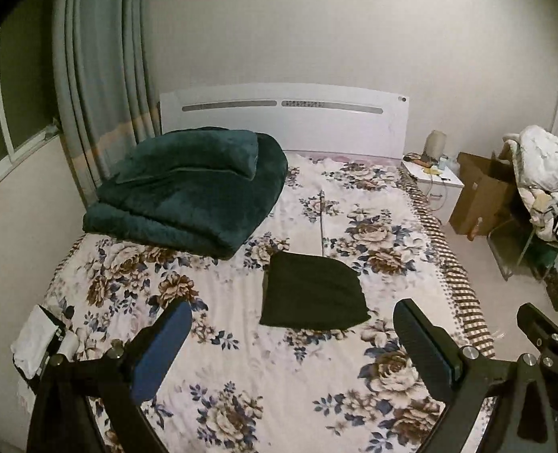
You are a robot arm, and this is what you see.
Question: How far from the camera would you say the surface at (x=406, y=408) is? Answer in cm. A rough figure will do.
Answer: 41 centimetres

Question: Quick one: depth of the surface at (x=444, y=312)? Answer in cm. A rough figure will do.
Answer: 61 centimetres

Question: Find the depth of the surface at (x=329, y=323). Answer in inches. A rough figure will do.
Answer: 25 inches

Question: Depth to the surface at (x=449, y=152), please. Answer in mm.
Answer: 1499 millimetres

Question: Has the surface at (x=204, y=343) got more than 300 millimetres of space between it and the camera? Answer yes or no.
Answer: Yes

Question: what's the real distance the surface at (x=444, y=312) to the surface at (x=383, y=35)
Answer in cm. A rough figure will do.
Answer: 155 centimetres

